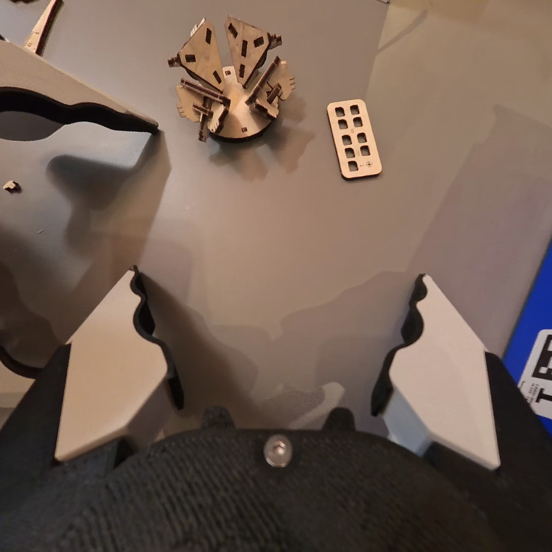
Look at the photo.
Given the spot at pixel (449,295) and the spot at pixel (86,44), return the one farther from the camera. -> spot at pixel (86,44)
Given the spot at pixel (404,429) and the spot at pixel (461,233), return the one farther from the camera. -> spot at pixel (461,233)
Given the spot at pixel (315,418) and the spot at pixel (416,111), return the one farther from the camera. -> spot at pixel (416,111)
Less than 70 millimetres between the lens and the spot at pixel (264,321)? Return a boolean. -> false
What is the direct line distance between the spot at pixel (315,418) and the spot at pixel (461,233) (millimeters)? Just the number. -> 137
